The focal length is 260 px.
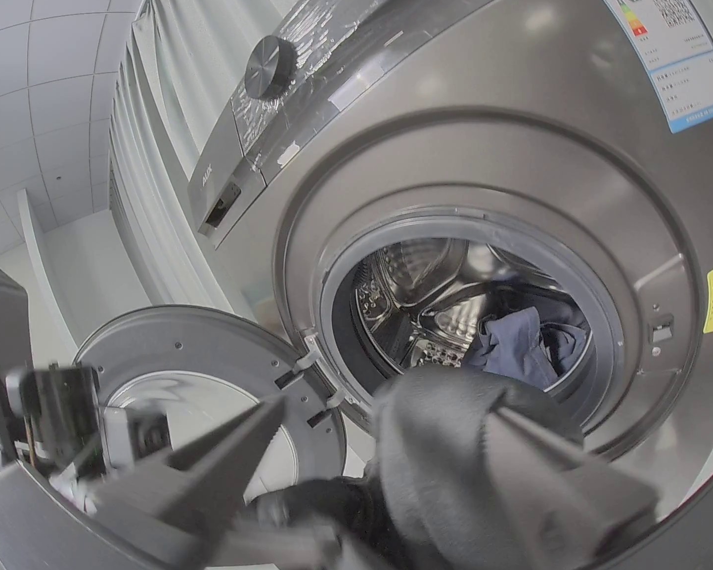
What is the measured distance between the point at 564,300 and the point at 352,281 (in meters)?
0.414

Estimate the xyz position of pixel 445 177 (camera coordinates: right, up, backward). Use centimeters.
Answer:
(6.3, 7.6, -16.6)

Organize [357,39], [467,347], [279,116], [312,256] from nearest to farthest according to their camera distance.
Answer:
[357,39] < [279,116] < [312,256] < [467,347]

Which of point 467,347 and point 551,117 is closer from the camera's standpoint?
point 551,117

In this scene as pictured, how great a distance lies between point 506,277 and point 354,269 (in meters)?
0.336

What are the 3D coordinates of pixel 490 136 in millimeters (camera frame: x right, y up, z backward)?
(84, 93, -133)

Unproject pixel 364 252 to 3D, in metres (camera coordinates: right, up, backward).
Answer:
(0.007, 0.029, -0.231)

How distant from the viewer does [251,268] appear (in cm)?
35.2

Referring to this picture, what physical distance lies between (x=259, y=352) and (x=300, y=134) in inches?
10.48

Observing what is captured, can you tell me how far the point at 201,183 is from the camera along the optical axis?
0.324 metres

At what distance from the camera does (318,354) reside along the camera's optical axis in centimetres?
36.9

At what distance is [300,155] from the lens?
21.1 cm

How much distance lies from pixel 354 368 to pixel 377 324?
248 millimetres

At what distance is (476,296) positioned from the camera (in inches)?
19.77

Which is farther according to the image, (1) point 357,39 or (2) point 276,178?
(2) point 276,178

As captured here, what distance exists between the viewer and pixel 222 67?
76.8 centimetres

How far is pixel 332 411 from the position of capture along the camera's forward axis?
14.30 inches

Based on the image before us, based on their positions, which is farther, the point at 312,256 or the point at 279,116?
the point at 312,256

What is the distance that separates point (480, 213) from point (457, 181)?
1.11 inches

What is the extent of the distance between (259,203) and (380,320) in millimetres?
413

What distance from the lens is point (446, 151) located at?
155 mm

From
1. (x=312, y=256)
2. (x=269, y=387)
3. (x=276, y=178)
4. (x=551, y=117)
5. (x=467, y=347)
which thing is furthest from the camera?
(x=467, y=347)

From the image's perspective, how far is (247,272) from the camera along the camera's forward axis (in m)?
0.361
